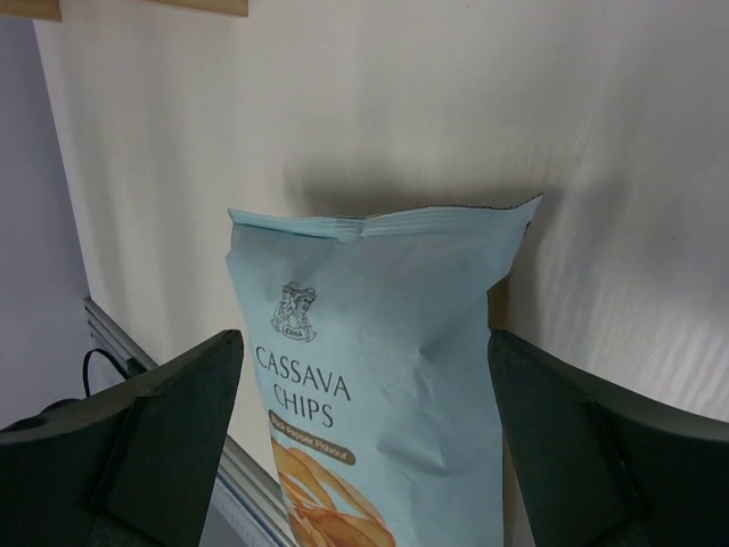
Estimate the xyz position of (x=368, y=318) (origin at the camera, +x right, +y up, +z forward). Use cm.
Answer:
(0.0, -1.6, 17.5)

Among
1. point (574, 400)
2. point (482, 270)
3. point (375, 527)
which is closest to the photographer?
point (574, 400)

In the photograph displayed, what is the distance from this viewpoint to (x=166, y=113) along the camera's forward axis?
0.397 meters

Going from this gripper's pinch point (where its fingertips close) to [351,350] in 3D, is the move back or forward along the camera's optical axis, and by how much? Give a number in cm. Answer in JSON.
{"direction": "forward", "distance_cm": 3.0}

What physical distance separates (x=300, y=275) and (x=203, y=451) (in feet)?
0.333

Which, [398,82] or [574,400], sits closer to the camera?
[574,400]

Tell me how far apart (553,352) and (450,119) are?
11.7cm

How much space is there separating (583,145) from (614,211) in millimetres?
28

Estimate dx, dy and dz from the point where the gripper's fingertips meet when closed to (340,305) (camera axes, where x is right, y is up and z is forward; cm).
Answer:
(-1.0, 0.8, 3.4)

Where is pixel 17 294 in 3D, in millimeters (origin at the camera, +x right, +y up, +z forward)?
(-571, -26, 716)

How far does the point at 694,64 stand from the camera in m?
0.142

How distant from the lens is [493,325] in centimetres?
22.1

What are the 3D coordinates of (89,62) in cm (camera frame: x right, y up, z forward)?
(-31.2, 24.1, 49.2)

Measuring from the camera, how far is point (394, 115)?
22.8cm

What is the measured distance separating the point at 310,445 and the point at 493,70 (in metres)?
0.186

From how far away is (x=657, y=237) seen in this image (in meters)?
0.162

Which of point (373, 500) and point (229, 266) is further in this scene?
point (229, 266)

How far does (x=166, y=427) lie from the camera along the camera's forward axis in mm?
93

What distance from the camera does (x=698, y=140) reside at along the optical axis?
147mm

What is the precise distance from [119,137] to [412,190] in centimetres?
40.9

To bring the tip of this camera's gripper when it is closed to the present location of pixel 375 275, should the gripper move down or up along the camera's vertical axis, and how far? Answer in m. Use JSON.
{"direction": "up", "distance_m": 0.021}

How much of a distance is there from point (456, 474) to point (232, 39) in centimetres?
30.3

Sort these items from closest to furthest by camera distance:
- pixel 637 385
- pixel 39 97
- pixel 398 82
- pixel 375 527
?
1. pixel 637 385
2. pixel 375 527
3. pixel 398 82
4. pixel 39 97

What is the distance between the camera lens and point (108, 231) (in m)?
0.598

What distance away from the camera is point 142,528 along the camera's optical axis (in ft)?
0.273

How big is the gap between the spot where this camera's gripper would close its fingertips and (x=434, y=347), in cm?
3.1

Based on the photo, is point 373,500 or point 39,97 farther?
point 39,97
